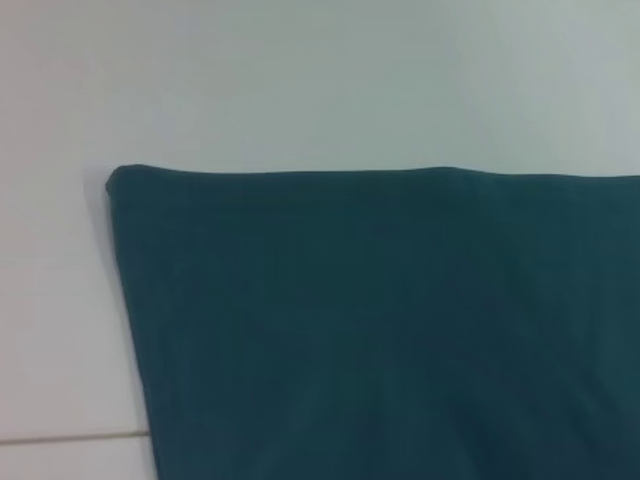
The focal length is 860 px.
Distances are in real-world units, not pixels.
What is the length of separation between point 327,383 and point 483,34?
12.78 inches

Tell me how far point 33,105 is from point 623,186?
326mm

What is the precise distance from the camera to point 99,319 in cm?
34.9

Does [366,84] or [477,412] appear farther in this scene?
[366,84]

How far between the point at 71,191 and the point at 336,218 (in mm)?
123

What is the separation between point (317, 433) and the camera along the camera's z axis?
0.335m

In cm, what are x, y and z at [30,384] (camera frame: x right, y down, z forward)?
(-10.6, 5.3, 32.2)

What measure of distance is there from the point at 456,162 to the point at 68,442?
0.262 meters

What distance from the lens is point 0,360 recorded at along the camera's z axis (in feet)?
1.069

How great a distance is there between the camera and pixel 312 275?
0.390 metres

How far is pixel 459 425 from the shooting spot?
0.355 m

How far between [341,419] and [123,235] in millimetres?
124

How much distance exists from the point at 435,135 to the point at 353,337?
16.6 cm

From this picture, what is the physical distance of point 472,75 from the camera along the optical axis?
0.546 metres

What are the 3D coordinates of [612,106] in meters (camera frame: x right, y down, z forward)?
(0.193, -0.088, 0.565)

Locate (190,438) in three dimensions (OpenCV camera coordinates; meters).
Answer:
(-0.047, 0.073, 0.320)

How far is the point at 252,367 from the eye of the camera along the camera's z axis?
348 mm

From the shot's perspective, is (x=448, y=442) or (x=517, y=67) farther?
(x=517, y=67)

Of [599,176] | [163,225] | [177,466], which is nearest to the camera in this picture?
[177,466]

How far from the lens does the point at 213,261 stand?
37.9cm

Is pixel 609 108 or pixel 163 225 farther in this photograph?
pixel 609 108

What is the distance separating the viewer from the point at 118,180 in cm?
39.9

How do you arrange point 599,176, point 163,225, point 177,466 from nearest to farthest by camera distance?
point 177,466 → point 163,225 → point 599,176
